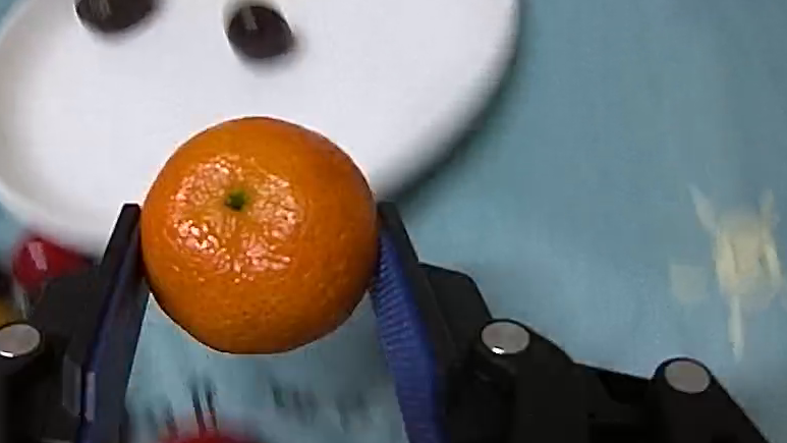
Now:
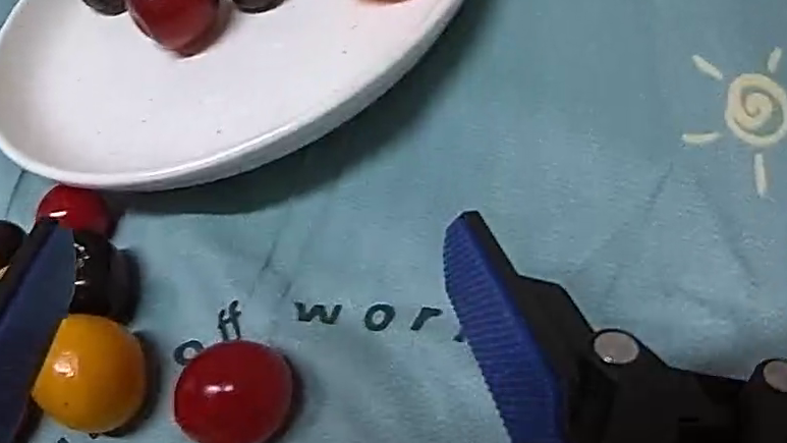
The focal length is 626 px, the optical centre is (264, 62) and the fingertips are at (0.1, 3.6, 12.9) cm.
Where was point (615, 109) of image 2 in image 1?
[606, 232]
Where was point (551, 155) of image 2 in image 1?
[537, 272]
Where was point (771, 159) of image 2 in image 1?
[749, 319]
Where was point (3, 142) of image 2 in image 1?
out of view
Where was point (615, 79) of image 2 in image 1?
[610, 200]
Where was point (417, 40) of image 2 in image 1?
[422, 128]
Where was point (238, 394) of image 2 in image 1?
out of view
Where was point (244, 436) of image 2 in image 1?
out of view
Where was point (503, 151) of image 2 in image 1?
[491, 261]
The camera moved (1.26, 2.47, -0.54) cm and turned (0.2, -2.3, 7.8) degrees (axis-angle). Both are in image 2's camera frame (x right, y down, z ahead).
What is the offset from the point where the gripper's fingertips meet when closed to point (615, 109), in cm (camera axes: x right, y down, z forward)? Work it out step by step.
In image 1: (606, 232)
Lens distortion: too large to triangulate
Depth ≈ 16.5 cm
Right of the camera ≈ 10.4 cm
Down from the camera ≈ 1.4 cm
Offset = (right, down, depth) − fingertips = (10.4, 1.4, 16.5) − (0.1, 3.6, 12.9) = (10.3, -2.2, 3.6) cm
Is that point where the fingertips would close? no
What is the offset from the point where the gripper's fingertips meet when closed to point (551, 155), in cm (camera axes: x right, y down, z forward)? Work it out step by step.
In image 1: (537, 272)
Lens distortion: too large to triangulate
Depth ≈ 17.0 cm
Right of the camera ≈ 8.5 cm
Down from the camera ≈ 2.7 cm
Offset = (right, down, depth) − fingertips = (8.5, 2.7, 17.0) − (0.1, 3.6, 12.9) = (8.4, -0.9, 4.1) cm
Is that point where the fingertips would close? no
